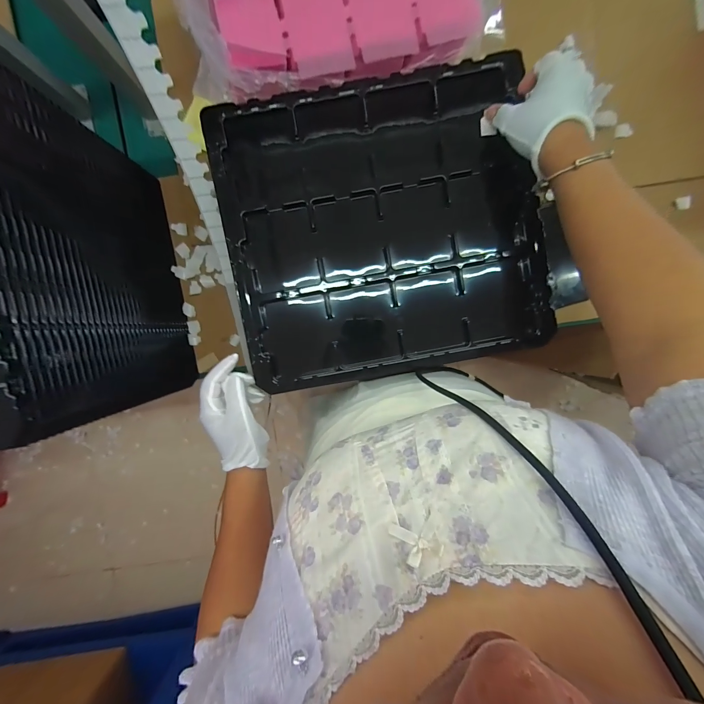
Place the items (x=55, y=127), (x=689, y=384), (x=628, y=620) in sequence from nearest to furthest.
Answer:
(x=628, y=620) → (x=689, y=384) → (x=55, y=127)

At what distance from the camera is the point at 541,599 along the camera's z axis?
15.5 centimetres

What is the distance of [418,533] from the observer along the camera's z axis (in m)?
0.192

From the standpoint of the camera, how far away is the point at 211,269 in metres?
0.502

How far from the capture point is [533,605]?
0.155 m

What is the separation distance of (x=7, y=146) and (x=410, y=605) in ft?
1.733

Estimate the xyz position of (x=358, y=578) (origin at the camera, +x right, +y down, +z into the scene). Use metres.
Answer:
(0.004, 0.139, 0.186)

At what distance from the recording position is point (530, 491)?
18.7cm

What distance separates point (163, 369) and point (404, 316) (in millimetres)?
342

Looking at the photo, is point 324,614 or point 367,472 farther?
point 367,472

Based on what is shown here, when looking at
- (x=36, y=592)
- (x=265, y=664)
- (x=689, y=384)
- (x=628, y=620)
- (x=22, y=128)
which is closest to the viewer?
(x=628, y=620)

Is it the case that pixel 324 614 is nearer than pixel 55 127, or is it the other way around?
pixel 324 614

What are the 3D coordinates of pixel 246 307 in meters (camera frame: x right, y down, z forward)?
(-0.126, -0.053, 0.365)

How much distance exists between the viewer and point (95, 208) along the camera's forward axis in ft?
1.368

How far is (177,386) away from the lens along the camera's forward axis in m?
0.459

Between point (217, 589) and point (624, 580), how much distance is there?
1.215 feet

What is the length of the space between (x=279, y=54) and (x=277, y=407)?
1127 millimetres

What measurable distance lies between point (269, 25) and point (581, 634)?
2.102ft

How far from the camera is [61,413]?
0.283 meters

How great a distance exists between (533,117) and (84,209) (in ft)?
1.804

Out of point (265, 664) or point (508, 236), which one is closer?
point (265, 664)

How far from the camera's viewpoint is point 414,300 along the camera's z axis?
0.376m

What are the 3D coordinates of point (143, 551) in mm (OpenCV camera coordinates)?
(-1007, 964, 1473)
